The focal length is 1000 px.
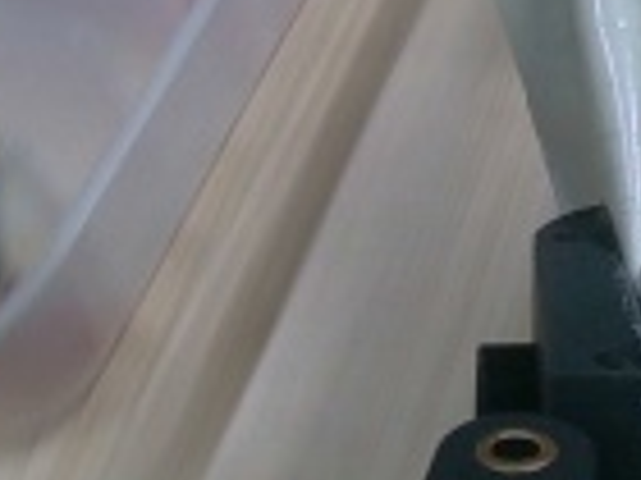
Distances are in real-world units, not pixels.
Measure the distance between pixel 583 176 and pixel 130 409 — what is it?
13.2 cm

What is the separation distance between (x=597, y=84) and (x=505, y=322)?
0.12 m

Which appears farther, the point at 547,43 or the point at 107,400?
the point at 107,400

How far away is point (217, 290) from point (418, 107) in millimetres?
66

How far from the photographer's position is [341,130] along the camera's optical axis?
0.802ft

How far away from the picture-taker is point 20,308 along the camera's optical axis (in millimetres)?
169

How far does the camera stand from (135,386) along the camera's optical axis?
0.712 feet

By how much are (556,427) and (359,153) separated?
0.563ft

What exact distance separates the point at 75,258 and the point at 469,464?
0.12 m

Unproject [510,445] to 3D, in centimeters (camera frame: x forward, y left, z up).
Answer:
(7.3, -1.4, -1.5)

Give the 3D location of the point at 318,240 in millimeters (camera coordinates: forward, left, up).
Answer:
(230, -1, 0)

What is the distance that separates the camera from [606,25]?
0.318 feet

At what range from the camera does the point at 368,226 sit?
0.754ft

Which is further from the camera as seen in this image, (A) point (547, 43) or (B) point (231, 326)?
(B) point (231, 326)

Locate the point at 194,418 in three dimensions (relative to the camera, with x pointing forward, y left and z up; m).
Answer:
(0.211, 0.024, -0.036)

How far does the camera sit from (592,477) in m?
0.07

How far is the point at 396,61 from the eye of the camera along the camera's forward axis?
0.25 m

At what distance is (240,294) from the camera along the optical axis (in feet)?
0.74

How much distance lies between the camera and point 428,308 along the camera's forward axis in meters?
0.22

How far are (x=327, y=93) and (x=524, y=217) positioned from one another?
0.196 ft
